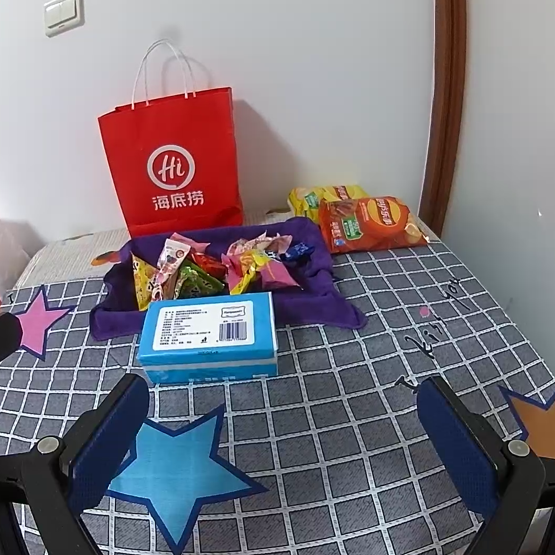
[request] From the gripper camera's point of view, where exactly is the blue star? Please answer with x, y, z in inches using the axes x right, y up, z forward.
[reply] (-4.4, -7.3, 10.6)
